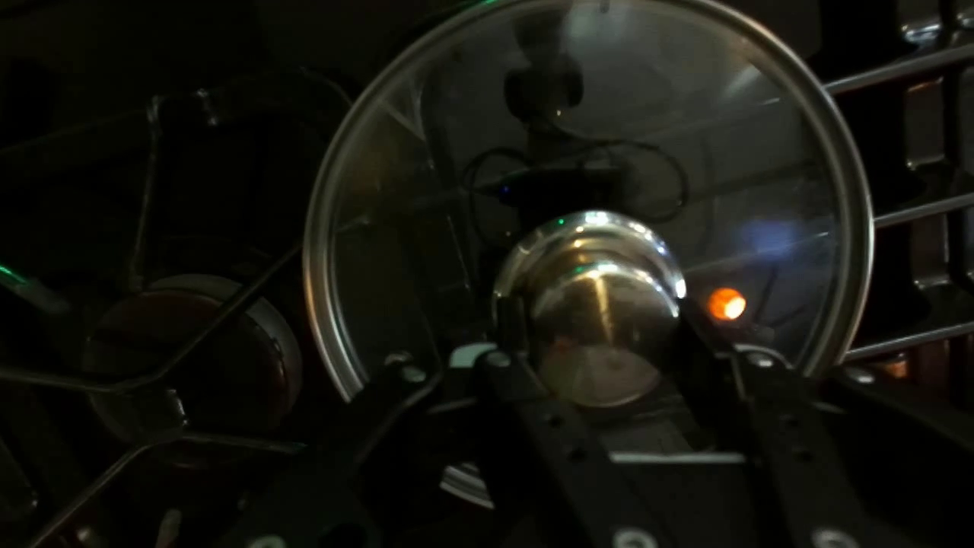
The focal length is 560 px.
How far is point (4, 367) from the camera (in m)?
0.216
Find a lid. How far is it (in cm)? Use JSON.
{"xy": [630, 107], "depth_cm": 18.6}
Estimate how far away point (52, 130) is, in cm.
24.3
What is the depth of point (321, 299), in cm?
19.6
